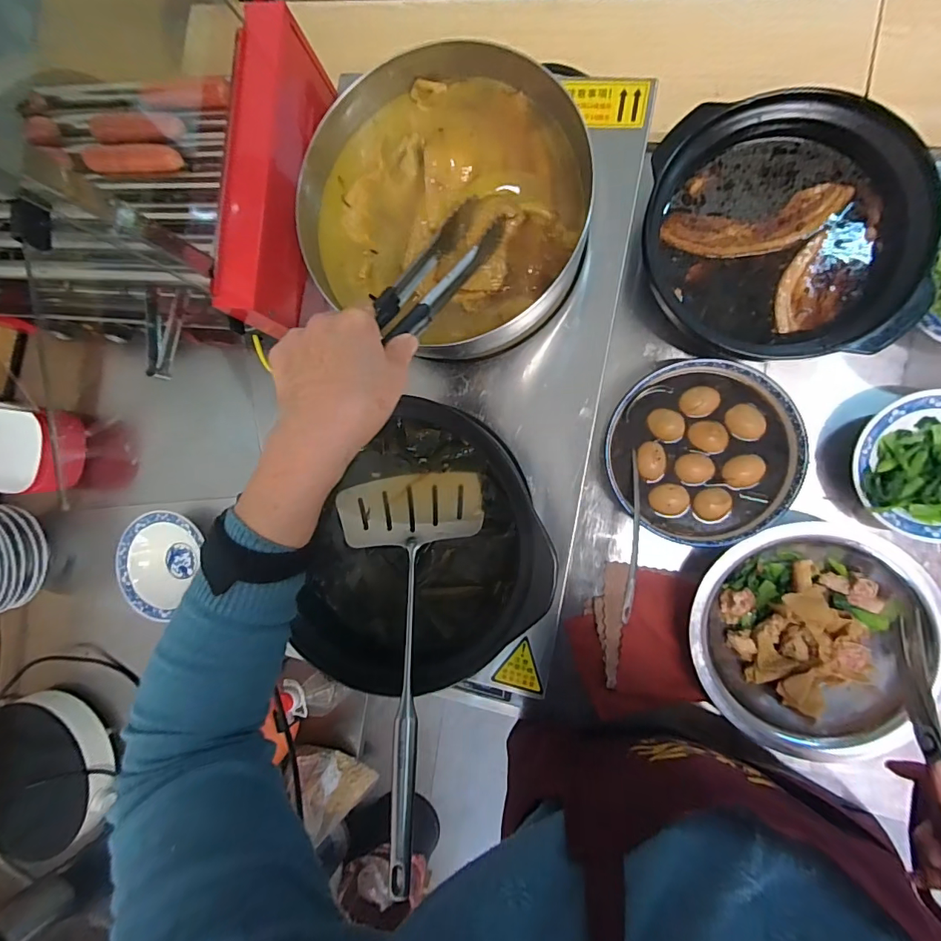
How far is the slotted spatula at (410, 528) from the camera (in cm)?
44.8
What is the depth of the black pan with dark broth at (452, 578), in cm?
49.0
